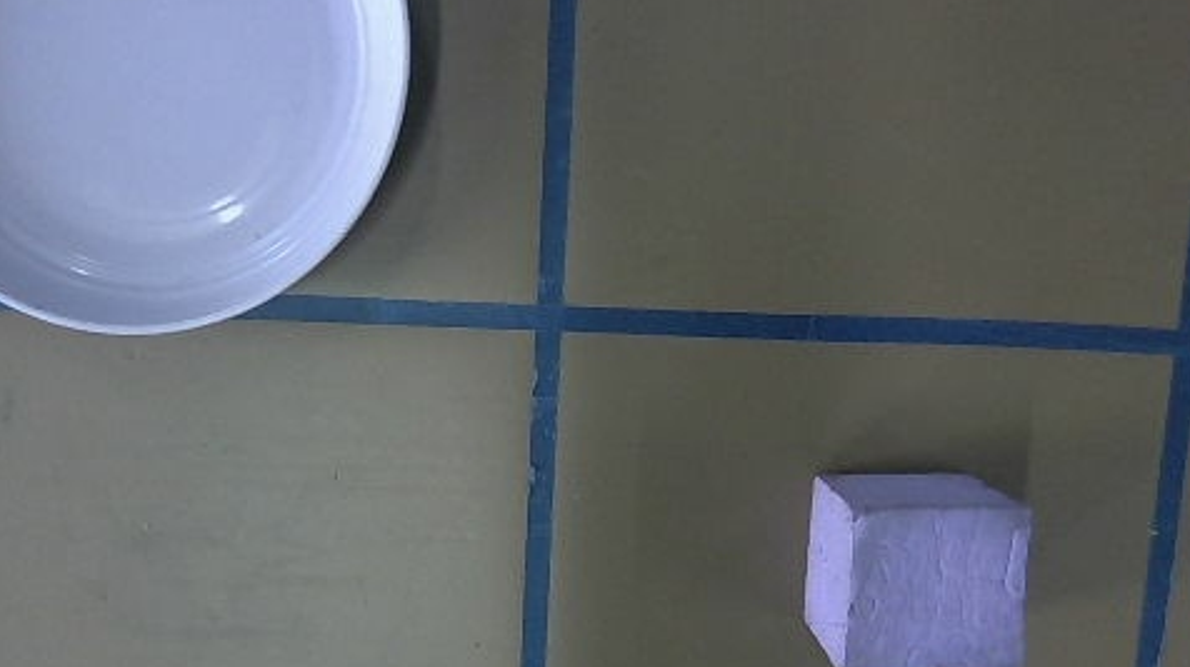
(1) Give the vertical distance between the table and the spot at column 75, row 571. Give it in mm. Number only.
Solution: 0
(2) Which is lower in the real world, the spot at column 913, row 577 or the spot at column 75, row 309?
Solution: spot at column 75, row 309
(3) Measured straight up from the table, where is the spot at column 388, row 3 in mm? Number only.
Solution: 18
